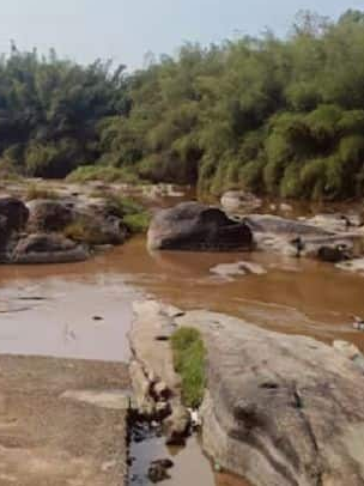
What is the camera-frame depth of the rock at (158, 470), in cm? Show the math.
Opposite edges: (147, 467), (172, 467)
Real span across the line of sight ~ 15.8 cm
Span in pixels = 172 - 147 = 25 px
Focal length ~ 800 px
Distance from the camera = focal length * real span / span in pixels = 800 * 15.8 / 25 = 505.6 cm
